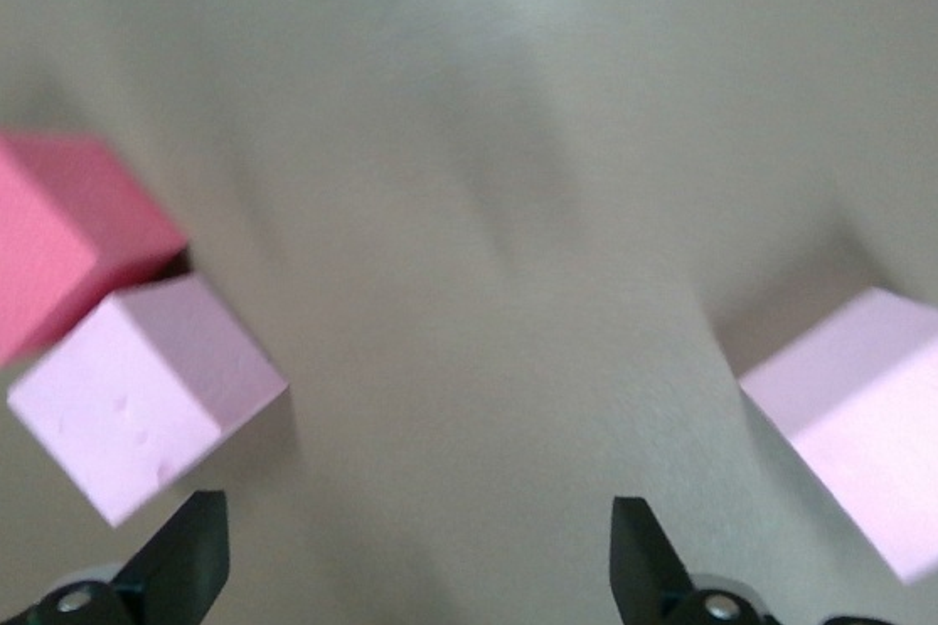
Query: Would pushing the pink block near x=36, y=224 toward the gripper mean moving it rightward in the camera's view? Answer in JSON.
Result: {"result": "yes"}
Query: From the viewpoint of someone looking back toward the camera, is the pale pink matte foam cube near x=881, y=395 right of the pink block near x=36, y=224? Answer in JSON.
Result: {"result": "no"}
